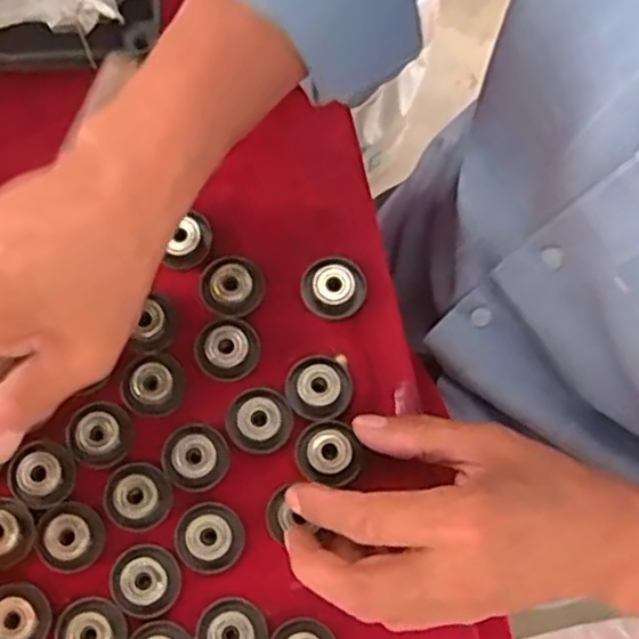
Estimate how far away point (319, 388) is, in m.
0.38
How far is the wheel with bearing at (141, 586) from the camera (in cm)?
35.9
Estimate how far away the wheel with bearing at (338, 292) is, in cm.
39.5
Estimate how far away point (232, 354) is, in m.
0.38
